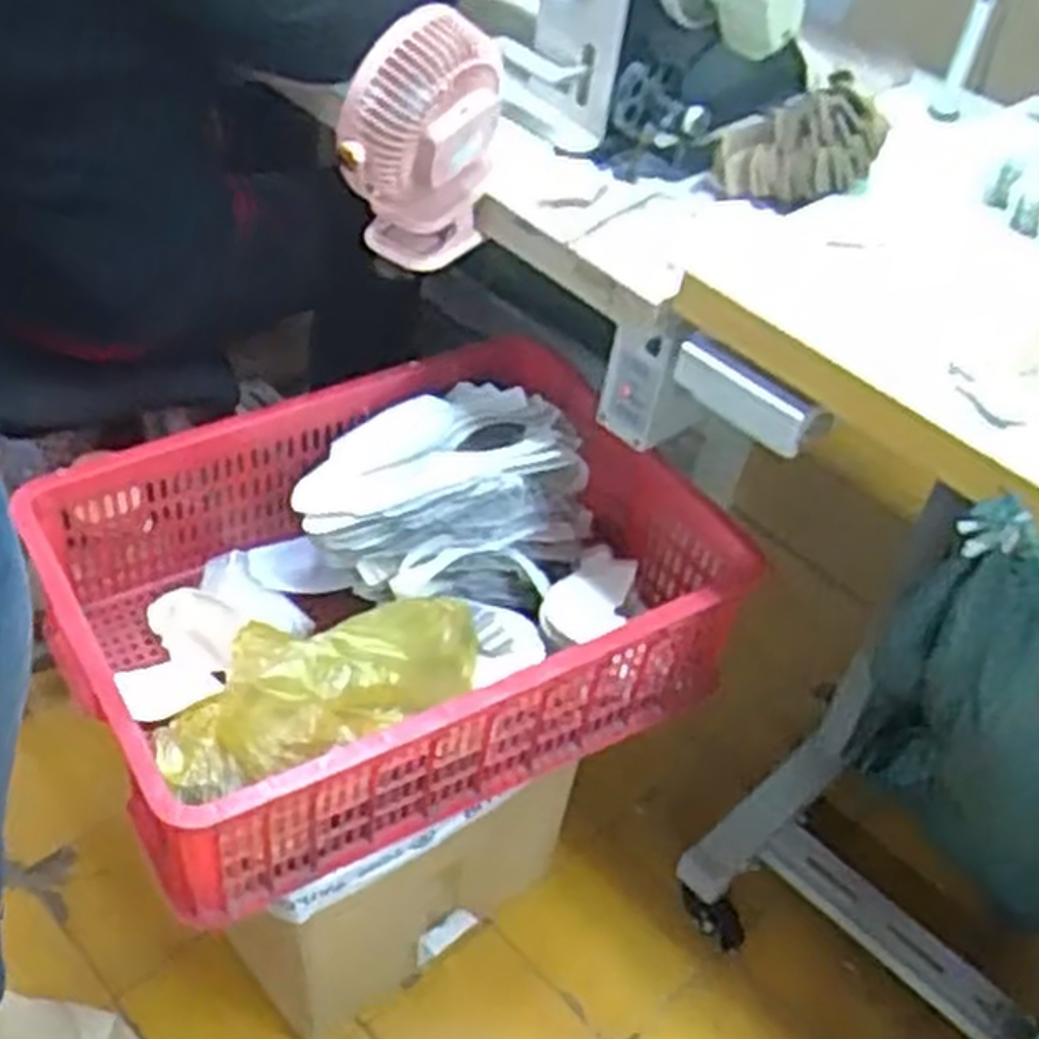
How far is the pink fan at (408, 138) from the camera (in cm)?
98.2
